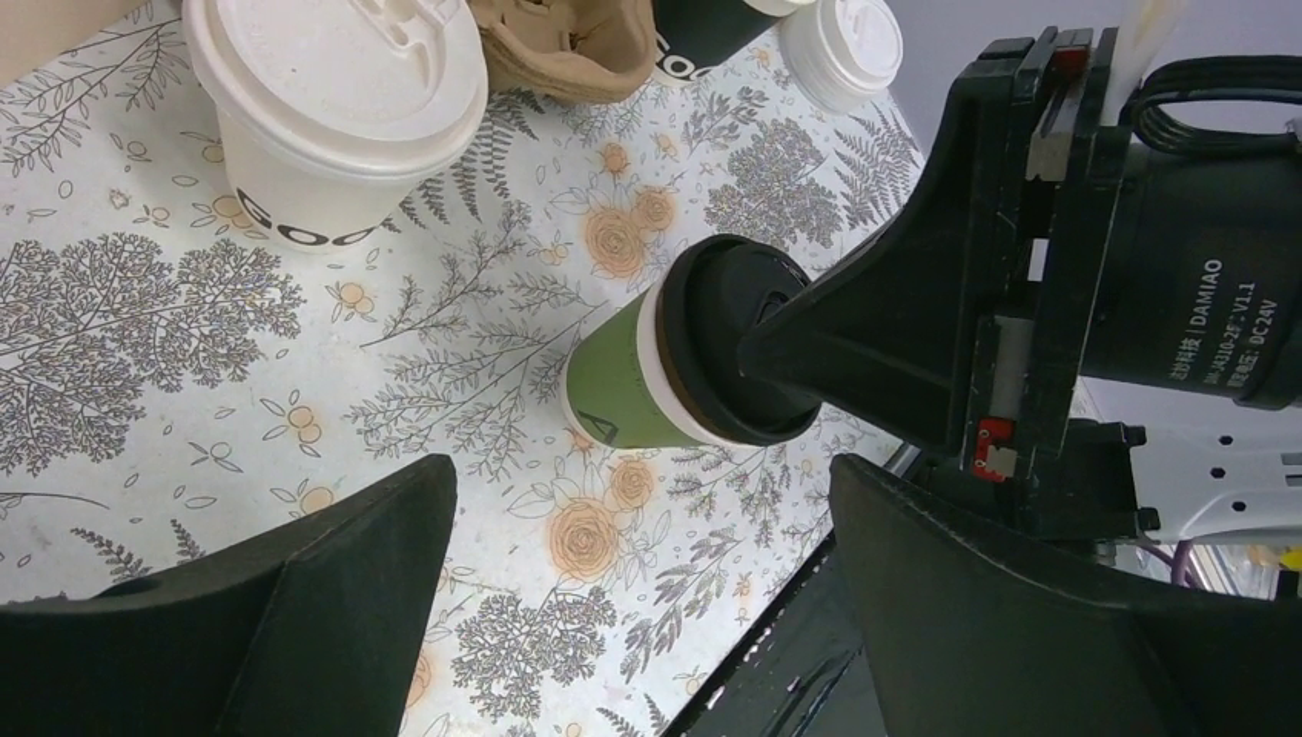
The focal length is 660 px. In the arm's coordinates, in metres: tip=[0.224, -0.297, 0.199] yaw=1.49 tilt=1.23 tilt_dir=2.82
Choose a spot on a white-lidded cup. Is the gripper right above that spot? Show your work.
White-lidded cup: pixel (346, 80)
Going straight down, the gripper lands at: (415, 513)
Gap right in the image ≈ -0.066 m
Gap up in the image ≈ 0.120 m
Image right, in the arm's axes = (cos(yaw), sin(yaw)) = (cos(1.49), sin(1.49)) = (0.081, 0.997)
Image up, in the arm's axes = (-sin(yaw), cos(yaw)) = (-0.997, 0.081)
Move = gap right · image right + gap up · image up = -0.066 · (0.081, 0.997) + 0.120 · (-0.997, 0.081) = (-0.125, -0.056) m
New position = tip + move = (0.224, -0.297) + (-0.125, -0.056) = (0.099, -0.353) m
Distance to move = √((-0.125)² + (-0.056)²) = 0.137 m
Lined up (within 0.02 m)? 0.137 ≥ 0.02, so no
